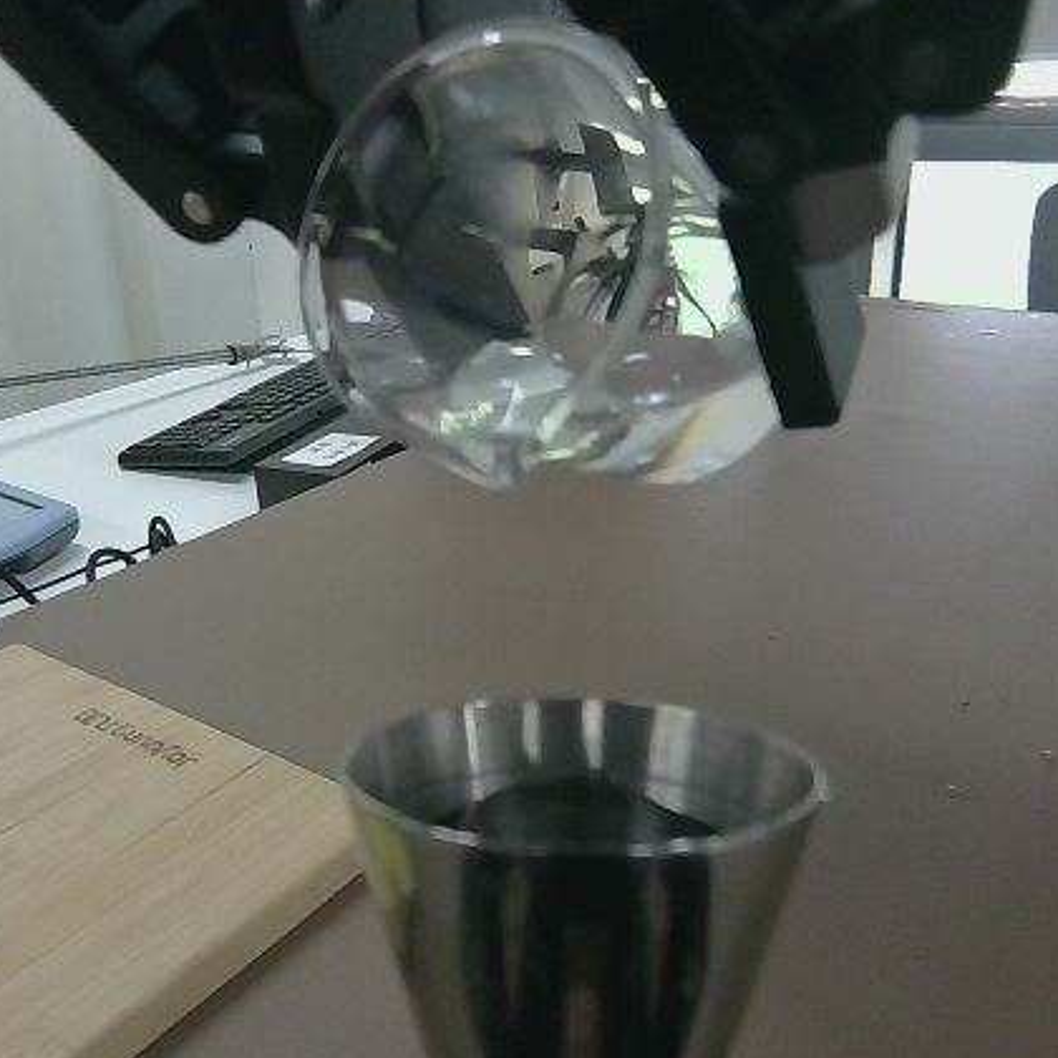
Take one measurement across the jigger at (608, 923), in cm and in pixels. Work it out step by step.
Actual size ~ 3.6 cm
Edges: (384, 923), (774, 923)
Size in pixels = 774 - 384 = 390 px
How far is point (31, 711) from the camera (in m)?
0.501
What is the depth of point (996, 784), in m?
0.450
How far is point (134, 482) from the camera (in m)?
1.120
